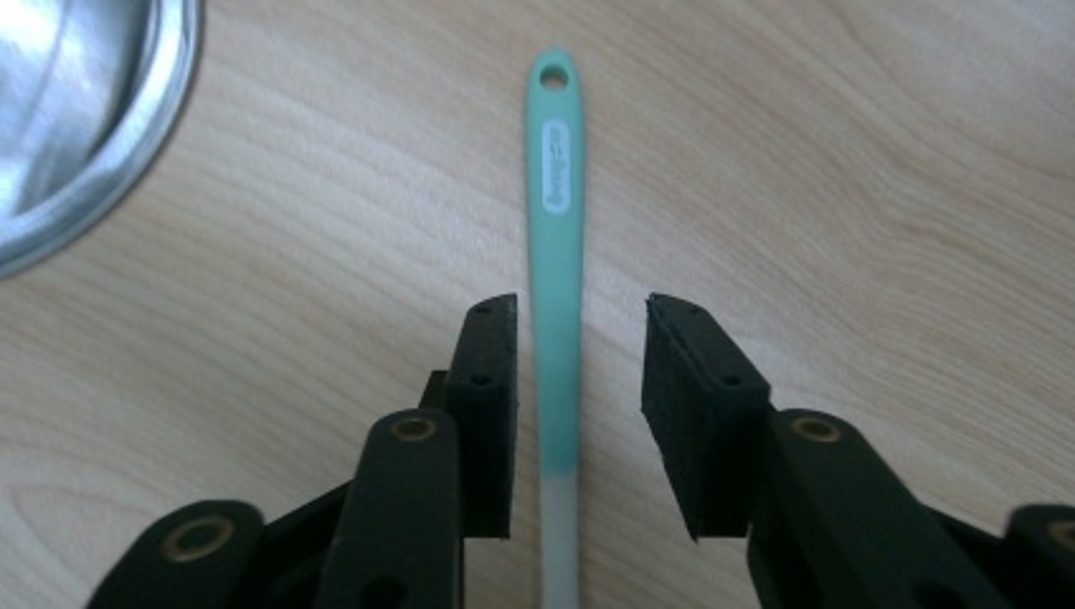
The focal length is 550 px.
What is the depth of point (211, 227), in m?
0.142
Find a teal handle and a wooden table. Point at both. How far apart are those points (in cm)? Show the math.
Teal handle: at (559, 239), depth: about 14.2 cm
Wooden table: at (888, 163), depth: about 15.1 cm
Offset in the image plane: about 9.4 cm
Depth offset = 15.1 - 14.2 = 0.9 cm
Distance = sqrt(offset in the image plane^2 + depth offset^2) = sqrt(9.4^2 + 0.9^2) = 9.4 cm
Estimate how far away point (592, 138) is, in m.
0.148
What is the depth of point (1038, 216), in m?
0.151
